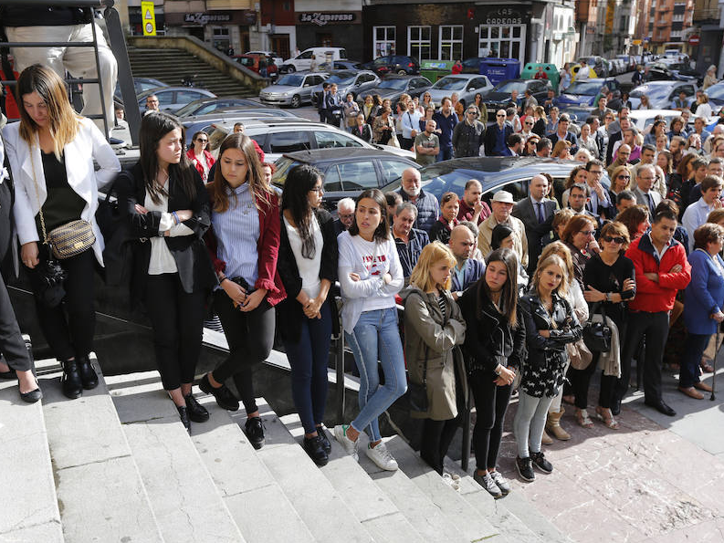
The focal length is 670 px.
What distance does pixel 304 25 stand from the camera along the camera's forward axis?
44637 mm

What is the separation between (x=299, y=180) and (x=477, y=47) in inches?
1676

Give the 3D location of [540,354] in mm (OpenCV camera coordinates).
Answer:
(1401, 651, 5309)

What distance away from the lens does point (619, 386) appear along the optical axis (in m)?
6.60

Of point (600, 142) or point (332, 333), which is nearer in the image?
point (332, 333)

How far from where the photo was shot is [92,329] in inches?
152

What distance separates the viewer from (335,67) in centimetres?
3494

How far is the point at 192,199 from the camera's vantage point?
12.8 ft

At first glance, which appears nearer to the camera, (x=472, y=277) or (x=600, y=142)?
(x=472, y=277)

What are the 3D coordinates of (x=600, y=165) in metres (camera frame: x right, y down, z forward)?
(2.76, -1.23, 7.88)

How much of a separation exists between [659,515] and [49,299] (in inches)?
179

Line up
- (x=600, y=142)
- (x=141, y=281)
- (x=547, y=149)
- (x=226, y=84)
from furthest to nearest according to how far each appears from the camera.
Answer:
(x=226, y=84), (x=600, y=142), (x=547, y=149), (x=141, y=281)

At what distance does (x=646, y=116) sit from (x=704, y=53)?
1284 inches

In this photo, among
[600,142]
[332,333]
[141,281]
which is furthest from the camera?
[600,142]

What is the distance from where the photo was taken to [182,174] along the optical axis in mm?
3904

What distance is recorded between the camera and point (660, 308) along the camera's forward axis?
6.42 meters

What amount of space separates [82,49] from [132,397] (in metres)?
3.07

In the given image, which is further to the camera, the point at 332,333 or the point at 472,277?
the point at 472,277

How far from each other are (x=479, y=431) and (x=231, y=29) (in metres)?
45.9

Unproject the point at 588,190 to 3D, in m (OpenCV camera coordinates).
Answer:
(2.62, -0.94, 7.85)

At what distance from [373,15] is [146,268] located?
146ft

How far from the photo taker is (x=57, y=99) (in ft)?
11.6

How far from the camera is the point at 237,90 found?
97.7ft
